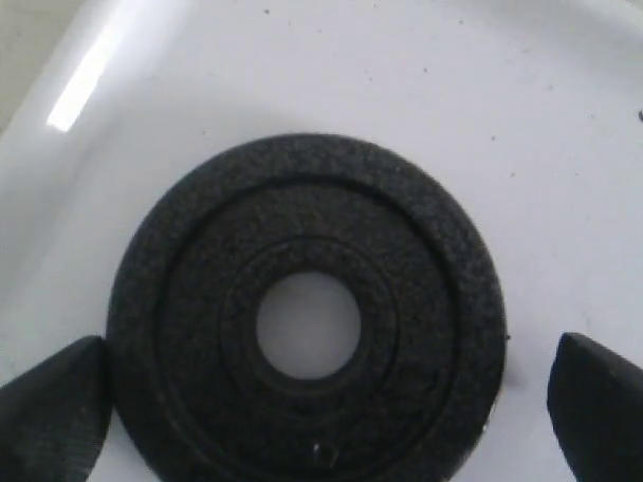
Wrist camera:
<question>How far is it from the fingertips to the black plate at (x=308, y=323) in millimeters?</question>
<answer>Looks like 13 mm.</answer>
